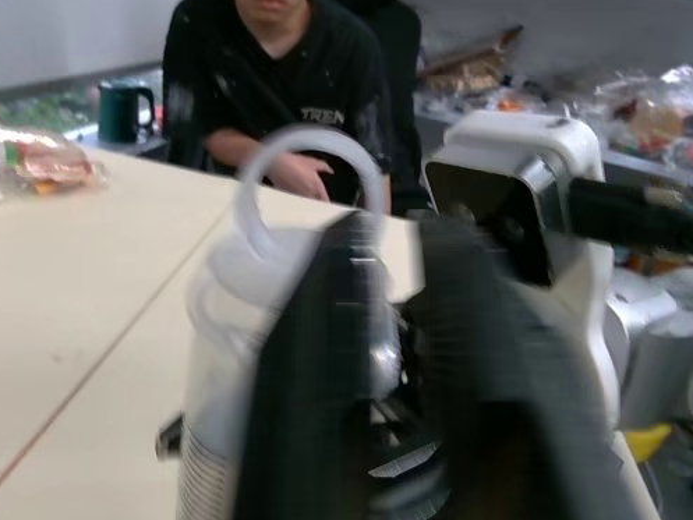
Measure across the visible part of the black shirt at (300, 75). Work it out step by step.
True span ≈ 40.3 cm
Edges: (165, 53), (385, 90)
Span in pixels = √((385 - 165)² + (90 - 53)²) = 223 px
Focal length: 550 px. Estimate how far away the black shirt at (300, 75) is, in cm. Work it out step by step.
Distance = focal length · true span / span in pixels = 550 · 40.3 / 223 = 99.4 cm
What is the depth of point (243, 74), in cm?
95.9
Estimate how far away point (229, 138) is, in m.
0.989
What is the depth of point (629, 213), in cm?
13.6
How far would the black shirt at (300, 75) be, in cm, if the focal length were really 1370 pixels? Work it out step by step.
Distance = focal length · true span / span in pixels = 1370 · 40.3 / 223 = 247.6 cm
